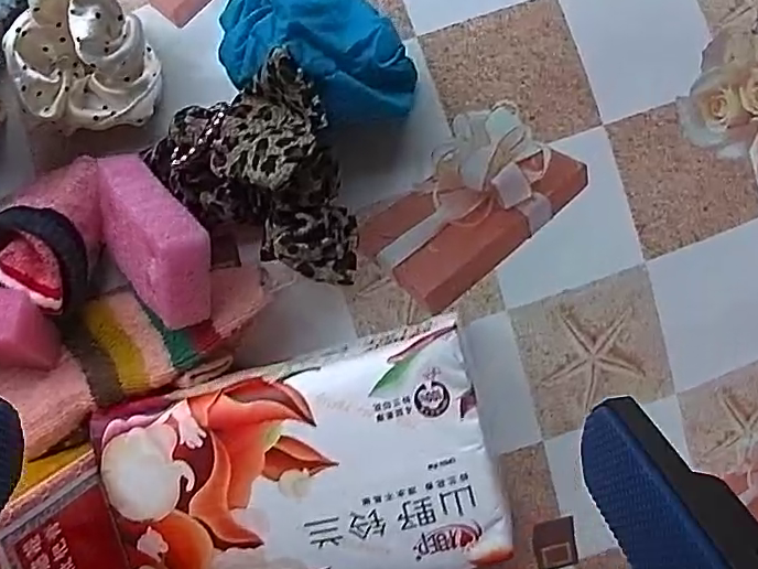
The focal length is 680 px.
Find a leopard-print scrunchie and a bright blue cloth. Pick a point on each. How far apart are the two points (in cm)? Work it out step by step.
Leopard-print scrunchie: at (246, 160), depth ≈ 24.2 cm
Bright blue cloth: at (349, 50), depth ≈ 24.5 cm
Difference across the image ≈ 5.5 cm
Depth difference = 24.5 − 24.2 = 0.3 cm
Straight-line distance = √(difference across the image² + depth difference²) = √(5.5² + 0.3²) = 5.5 cm
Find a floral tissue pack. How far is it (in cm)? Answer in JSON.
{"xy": [332, 473], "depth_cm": 23.0}
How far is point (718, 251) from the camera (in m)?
0.262
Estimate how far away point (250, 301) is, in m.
0.270
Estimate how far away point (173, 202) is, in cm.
26.2
